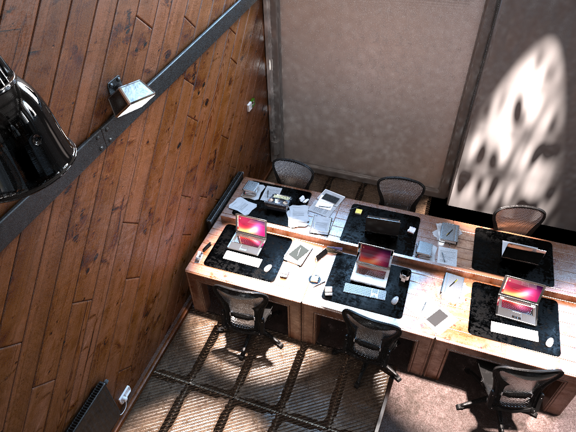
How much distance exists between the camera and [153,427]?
16.5 feet

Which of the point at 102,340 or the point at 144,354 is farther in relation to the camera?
the point at 144,354

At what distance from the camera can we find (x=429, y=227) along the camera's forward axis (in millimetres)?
5962

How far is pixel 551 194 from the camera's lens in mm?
6468

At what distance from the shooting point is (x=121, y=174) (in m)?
4.21

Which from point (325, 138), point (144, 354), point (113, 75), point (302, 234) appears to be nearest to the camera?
point (113, 75)

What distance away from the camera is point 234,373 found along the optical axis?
5.44m

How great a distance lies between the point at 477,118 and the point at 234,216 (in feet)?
10.5

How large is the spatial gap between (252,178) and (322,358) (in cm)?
252

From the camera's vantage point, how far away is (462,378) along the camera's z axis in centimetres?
534

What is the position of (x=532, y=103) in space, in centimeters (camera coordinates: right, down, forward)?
(283, -130, 576)

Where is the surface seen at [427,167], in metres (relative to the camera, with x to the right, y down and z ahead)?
(2.02, -0.70, 7.22)

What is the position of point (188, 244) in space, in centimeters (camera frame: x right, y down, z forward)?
(-115, 33, 576)

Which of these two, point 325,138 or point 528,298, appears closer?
point 528,298

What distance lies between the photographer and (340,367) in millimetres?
5467

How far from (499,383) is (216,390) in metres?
2.81

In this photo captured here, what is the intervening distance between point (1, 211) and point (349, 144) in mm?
5192

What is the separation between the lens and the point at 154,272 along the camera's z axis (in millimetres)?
5141

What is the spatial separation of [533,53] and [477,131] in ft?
3.68

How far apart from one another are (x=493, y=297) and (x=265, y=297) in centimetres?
238

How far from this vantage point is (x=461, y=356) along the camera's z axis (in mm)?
5526

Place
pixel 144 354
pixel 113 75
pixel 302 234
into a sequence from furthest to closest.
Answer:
pixel 302 234
pixel 144 354
pixel 113 75

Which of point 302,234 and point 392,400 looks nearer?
point 392,400
